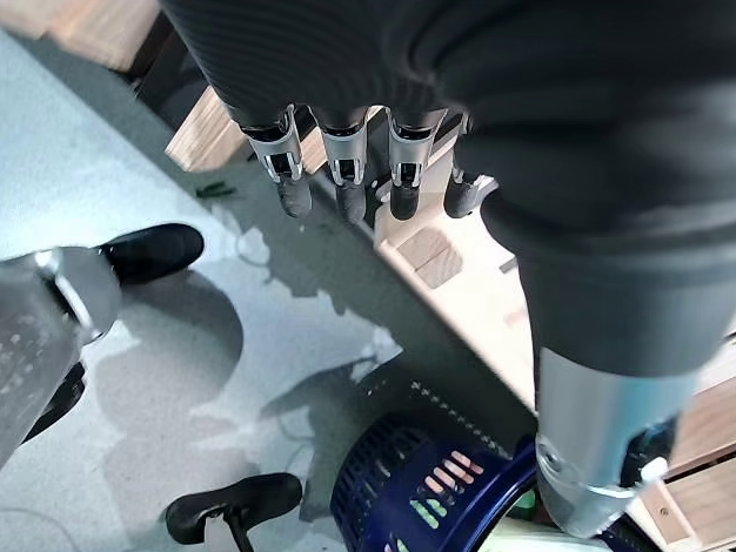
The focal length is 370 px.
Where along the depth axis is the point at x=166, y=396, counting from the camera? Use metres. About 0.582m.
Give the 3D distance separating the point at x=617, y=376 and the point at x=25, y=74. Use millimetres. About 746mm.
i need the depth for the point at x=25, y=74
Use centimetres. About 52.3cm.
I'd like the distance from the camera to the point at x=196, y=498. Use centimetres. About 53.4cm.
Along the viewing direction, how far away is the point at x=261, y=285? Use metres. About 0.625m.
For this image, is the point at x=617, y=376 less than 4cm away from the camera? No.
